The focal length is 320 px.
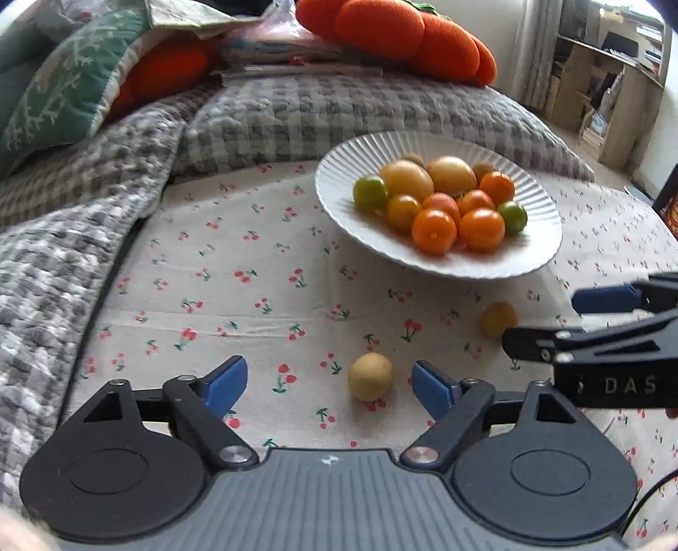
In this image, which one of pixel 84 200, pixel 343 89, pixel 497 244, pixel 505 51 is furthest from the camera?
pixel 505 51

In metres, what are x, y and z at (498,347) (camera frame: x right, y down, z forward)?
(0.115, 0.039, 0.189)

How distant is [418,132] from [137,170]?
30.8 centimetres

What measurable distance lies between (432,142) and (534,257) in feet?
0.585

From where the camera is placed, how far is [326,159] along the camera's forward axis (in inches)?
10.28

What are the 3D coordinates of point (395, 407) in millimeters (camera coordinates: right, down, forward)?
(38, 67, 169)

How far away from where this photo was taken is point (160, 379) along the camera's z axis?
0.593 feet

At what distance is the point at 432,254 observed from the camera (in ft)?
0.656

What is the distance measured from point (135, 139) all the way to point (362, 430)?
0.372 metres

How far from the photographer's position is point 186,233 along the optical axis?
0.888ft

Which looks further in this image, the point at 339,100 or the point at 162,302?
the point at 339,100

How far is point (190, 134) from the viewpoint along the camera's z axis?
311 millimetres

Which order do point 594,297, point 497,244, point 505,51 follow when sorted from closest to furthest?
point 594,297
point 497,244
point 505,51

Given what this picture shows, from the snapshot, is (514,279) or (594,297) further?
(514,279)

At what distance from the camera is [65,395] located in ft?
0.509

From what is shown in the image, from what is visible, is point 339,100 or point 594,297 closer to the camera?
point 594,297

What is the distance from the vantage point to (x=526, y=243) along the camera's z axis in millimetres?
207

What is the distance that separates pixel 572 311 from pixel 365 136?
25.1 centimetres

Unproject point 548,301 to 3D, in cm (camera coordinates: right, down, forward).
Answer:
(17.6, 0.9, 20.8)

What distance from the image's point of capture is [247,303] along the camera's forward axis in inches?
8.63

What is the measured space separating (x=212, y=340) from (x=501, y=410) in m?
0.176

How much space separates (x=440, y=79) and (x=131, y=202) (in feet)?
1.501

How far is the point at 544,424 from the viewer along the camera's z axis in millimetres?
61
